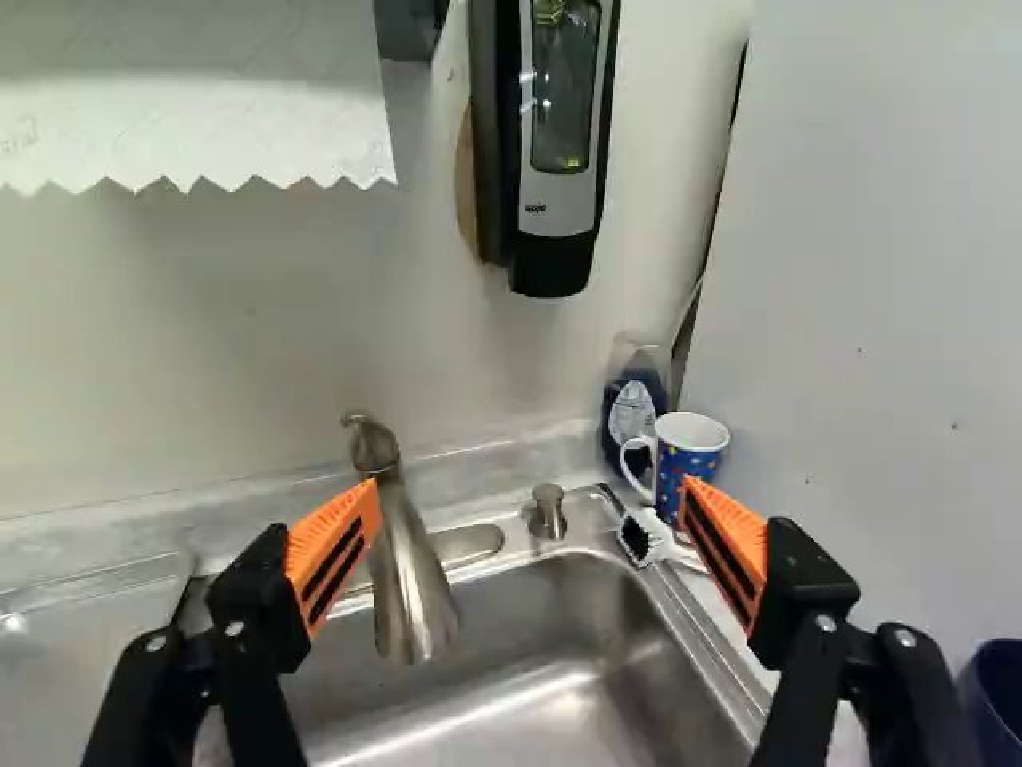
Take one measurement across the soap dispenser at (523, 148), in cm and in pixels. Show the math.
Physical size ≈ 13.0 cm
Edges: (473, 148), (607, 148)
Size in pixels = 607 - 473 = 134 px
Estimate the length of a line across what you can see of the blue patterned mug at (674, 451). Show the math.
Physical size ≈ 13.5 cm
Edges: (642, 495), (702, 415)
Size in pixels = sqrt((702 - 642)^2 + (495 - 415)^2) = 100 px
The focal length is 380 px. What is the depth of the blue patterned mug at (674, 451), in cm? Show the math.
Depth = focal length * physical size / size in pixels = 380 * 13.5 / 100 = 51.3 cm
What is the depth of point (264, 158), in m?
0.203
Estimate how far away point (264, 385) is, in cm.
43.6
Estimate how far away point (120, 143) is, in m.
0.181
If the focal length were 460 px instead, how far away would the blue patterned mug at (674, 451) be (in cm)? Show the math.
Depth = focal length * physical size / size in pixels = 460 * 13.5 / 100 = 62.1 cm
